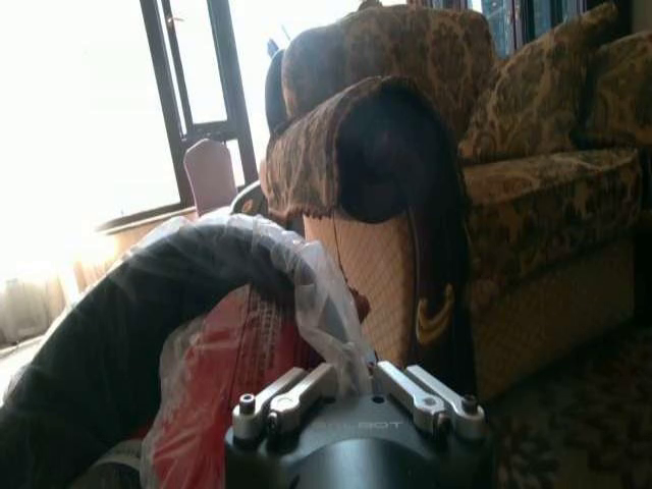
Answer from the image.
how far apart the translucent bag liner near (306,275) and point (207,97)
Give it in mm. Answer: 3235 mm
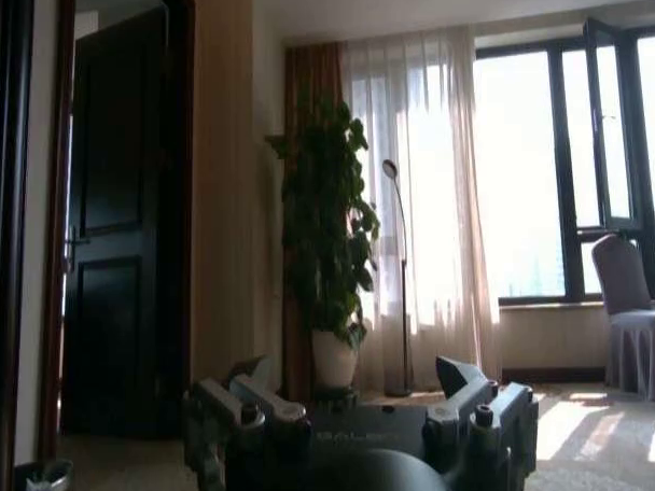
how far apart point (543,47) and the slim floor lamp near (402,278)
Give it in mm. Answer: 2159 mm
